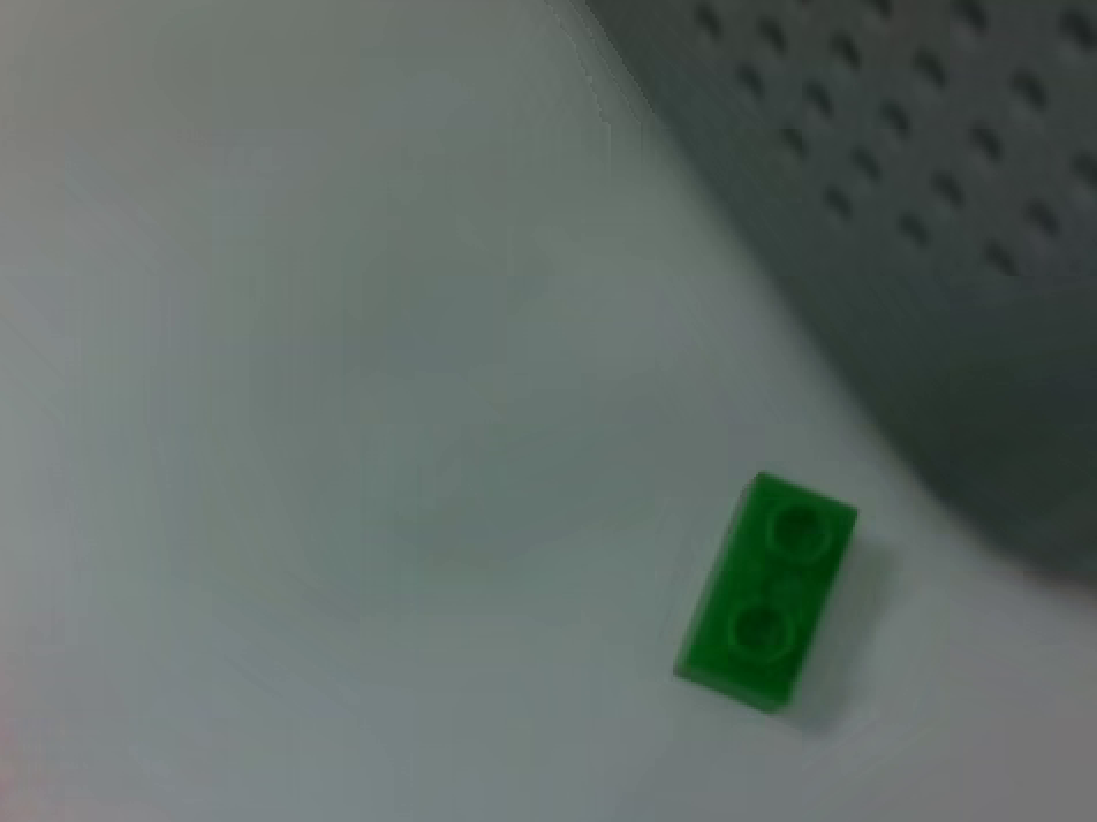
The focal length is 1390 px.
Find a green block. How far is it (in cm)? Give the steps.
Position in the image: (757, 620)
Opposite edges: (728, 693), (807, 492)
Apparent size = sqrt((807 - 728)^2 + (693 - 492)^2) = 216 px
True size: about 3.2 cm
Depth = focal length * true size / apparent size = 1390 * 3.2 / 216 = 20.6 cm
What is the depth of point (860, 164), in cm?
17.5
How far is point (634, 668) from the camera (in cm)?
21.0
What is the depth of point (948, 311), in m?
0.176
